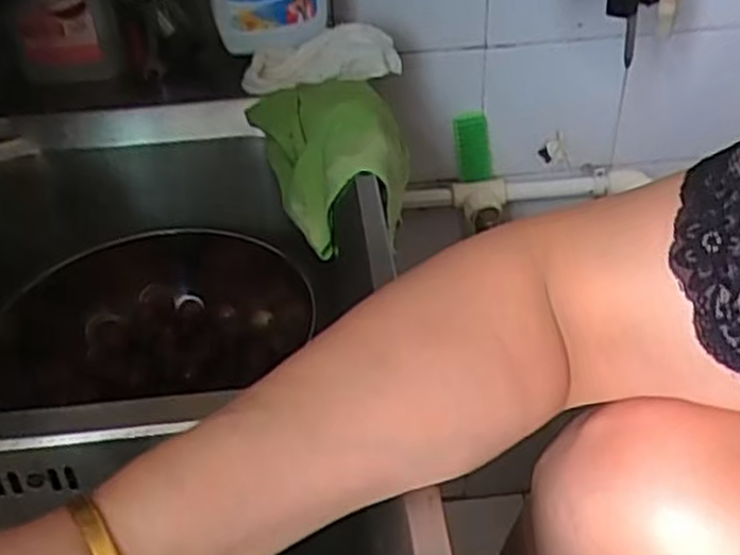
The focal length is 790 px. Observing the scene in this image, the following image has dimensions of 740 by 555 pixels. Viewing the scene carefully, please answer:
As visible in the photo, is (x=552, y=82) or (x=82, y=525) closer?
(x=82, y=525)

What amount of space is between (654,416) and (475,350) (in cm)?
9.4

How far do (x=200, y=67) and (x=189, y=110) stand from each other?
7.4 cm

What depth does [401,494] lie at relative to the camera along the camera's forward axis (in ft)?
1.11

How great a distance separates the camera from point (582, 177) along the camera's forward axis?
0.88m

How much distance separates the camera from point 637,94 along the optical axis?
790 mm

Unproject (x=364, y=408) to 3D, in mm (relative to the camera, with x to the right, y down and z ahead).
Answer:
(-2, 51, 308)

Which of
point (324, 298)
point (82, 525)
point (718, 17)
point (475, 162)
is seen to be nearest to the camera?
point (82, 525)

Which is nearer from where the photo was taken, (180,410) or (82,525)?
(82,525)

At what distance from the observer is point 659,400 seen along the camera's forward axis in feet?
1.18

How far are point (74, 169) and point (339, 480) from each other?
1.519ft

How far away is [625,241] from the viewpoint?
0.33m

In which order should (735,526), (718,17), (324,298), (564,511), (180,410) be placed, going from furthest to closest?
(718,17)
(324,298)
(180,410)
(564,511)
(735,526)

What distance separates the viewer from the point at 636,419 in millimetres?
358

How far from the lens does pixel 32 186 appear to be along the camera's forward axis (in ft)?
2.09

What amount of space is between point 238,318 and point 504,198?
352mm

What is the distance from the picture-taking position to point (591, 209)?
1.186 feet

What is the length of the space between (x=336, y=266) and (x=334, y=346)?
31.2 cm

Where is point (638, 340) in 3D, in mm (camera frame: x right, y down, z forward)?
(110, 26, 326)

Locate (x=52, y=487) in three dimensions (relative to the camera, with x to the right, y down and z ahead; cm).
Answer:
(-17.0, 11.3, 42.6)

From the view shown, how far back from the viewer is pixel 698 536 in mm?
329

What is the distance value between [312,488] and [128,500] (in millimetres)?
68

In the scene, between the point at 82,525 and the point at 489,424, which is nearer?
the point at 82,525
